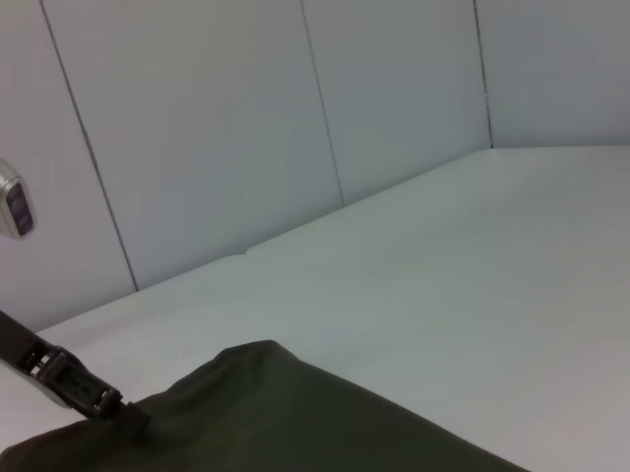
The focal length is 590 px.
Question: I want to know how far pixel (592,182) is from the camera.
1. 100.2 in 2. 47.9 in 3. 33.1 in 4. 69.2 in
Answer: 3

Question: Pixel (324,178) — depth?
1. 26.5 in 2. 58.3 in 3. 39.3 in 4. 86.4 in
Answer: 3

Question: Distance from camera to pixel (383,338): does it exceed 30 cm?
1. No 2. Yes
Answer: 2

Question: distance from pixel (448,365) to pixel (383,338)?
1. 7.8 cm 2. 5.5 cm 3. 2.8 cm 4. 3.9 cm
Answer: 1

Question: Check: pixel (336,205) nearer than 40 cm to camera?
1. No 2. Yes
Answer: 1

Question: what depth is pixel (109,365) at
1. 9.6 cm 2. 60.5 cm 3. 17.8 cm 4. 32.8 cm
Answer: 2

